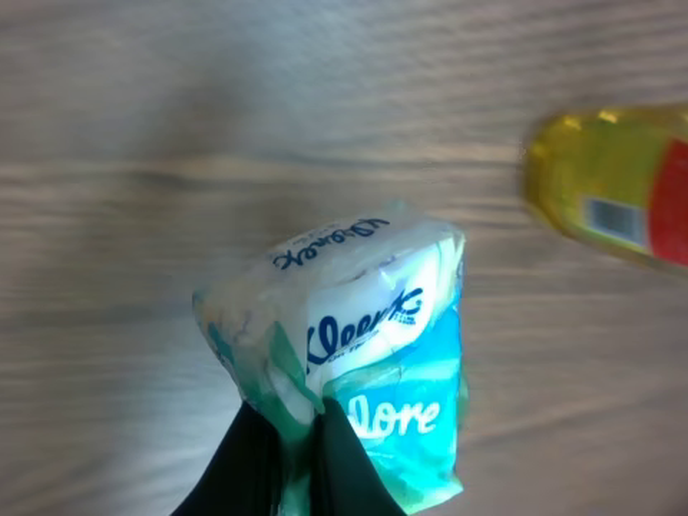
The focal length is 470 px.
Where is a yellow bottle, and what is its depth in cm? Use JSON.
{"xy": [635, 169], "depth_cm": 17.3}
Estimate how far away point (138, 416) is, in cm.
25.8
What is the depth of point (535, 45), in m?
0.221
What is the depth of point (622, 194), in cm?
17.8
